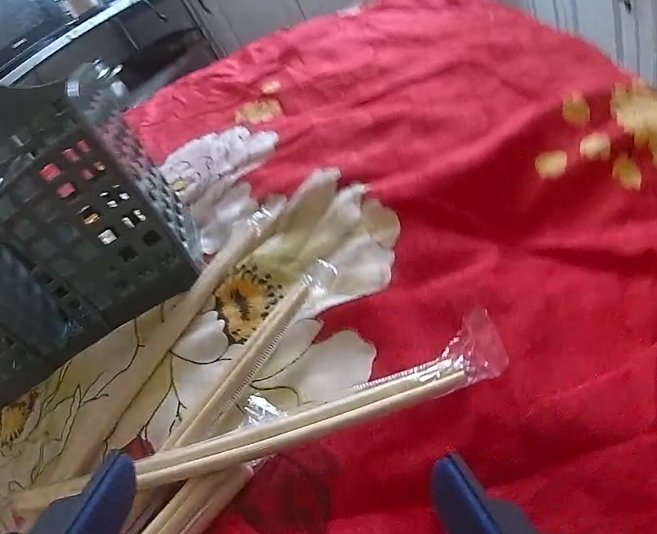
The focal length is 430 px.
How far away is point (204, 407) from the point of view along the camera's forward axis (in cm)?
15.3

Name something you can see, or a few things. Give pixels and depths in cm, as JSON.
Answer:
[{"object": "dark basket", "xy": [45, 250], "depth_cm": 16.5}, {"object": "red floral cloth", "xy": [533, 250], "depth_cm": 15.8}]

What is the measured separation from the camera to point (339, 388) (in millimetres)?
145

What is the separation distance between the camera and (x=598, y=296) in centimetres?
13.4

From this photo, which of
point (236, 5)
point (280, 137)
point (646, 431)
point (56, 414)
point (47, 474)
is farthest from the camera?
point (236, 5)

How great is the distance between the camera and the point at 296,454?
0.134 meters

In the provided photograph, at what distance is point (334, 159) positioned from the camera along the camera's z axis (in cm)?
23.7

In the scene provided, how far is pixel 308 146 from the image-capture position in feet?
0.842

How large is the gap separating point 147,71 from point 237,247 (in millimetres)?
1689

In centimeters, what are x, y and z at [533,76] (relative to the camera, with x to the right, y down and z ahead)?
(13.3, -12.8, 23.7)

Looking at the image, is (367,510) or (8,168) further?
(8,168)

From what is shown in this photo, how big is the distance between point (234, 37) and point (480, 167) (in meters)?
1.908

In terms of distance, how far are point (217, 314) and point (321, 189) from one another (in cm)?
8.1

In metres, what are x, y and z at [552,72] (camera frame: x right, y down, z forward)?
(0.149, -0.135, 0.236)

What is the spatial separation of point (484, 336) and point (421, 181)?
83 millimetres

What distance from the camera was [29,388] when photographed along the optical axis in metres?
0.203

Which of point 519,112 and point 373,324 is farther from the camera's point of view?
point 519,112

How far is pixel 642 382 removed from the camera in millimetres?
105
